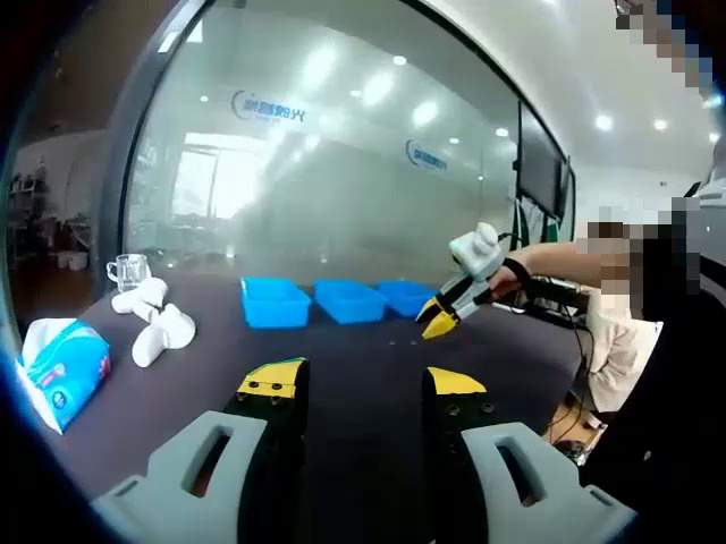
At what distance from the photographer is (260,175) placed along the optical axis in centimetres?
60.5

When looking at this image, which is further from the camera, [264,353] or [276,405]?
[264,353]

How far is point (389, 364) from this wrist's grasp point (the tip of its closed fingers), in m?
0.24

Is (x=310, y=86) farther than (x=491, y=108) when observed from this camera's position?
No

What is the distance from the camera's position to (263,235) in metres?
0.65

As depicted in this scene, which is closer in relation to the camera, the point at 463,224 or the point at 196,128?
the point at 196,128

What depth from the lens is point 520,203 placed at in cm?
80.9

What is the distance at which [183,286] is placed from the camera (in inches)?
19.34

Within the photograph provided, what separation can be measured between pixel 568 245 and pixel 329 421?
1.467 ft

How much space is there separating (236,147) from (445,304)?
667 millimetres

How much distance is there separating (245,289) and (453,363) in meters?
0.41

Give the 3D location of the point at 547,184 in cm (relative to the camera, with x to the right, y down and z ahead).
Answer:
(81.5, -36.8, 82.5)

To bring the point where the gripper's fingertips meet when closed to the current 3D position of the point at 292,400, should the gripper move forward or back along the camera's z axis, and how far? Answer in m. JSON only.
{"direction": "back", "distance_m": 0.050}

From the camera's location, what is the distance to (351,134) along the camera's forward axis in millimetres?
722

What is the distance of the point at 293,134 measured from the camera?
624mm

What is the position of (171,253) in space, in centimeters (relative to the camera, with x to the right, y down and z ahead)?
(-55.7, -3.2, 50.6)

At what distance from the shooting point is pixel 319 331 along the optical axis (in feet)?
1.38

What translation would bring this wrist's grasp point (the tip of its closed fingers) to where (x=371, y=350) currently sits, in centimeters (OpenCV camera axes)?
(0.6, 9.1, 25.2)

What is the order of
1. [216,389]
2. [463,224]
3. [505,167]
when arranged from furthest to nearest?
[505,167]
[463,224]
[216,389]

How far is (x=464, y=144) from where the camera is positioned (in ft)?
3.34

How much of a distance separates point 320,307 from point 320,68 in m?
0.78

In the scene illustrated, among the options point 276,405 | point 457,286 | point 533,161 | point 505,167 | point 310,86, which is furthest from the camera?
point 505,167

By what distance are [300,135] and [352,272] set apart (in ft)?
1.61

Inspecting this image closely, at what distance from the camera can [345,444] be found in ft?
0.57

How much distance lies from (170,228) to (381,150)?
74.0 centimetres

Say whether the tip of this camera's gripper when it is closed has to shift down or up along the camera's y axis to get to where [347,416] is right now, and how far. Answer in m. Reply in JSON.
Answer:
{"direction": "down", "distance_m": 0.109}

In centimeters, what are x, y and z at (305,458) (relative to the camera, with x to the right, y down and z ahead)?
(-5.3, 16.3, 14.7)
